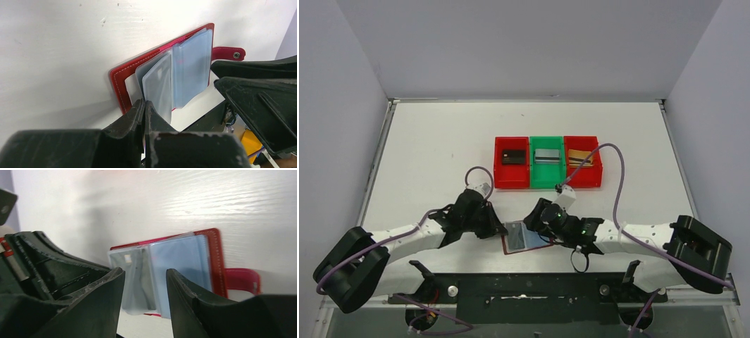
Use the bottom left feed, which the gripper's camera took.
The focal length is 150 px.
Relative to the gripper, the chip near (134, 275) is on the left.
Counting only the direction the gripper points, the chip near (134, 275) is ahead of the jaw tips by 2.9 cm.
